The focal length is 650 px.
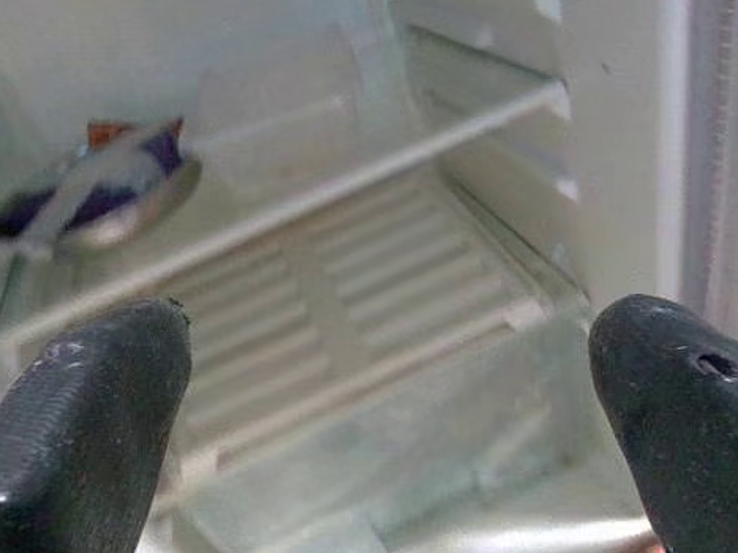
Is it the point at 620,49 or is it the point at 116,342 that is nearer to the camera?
the point at 116,342

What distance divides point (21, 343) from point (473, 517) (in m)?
0.465

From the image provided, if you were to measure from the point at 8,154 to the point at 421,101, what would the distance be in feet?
1.220

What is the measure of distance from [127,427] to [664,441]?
0.066 metres

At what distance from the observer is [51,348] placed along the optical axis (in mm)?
74

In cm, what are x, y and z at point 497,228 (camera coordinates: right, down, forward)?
(11.7, -4.5, 59.0)

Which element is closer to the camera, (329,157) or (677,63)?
(677,63)

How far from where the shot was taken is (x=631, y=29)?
13.00 inches

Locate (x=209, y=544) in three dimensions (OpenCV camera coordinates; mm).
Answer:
(-136, 228, 538)

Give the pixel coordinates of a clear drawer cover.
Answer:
(381, 454)

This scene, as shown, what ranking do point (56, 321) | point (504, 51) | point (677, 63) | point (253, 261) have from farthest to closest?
1. point (253, 261)
2. point (504, 51)
3. point (56, 321)
4. point (677, 63)

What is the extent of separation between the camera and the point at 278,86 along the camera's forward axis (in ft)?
1.396

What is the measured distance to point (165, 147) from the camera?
17.04 inches

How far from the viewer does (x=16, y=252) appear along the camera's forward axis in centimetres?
41.7

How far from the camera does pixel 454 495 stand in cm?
63.6

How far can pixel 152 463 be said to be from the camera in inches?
3.38

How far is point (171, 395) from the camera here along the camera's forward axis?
93 mm

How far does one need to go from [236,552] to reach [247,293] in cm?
23.8
